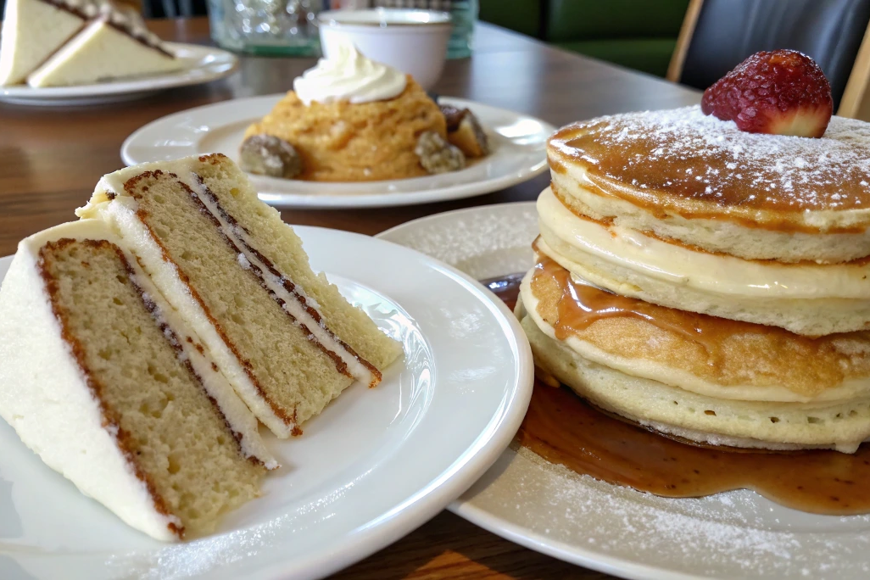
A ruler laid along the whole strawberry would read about 3.9 cm.
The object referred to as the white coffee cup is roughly 7.9 cm long.
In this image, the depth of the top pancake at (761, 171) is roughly 25.5 cm.
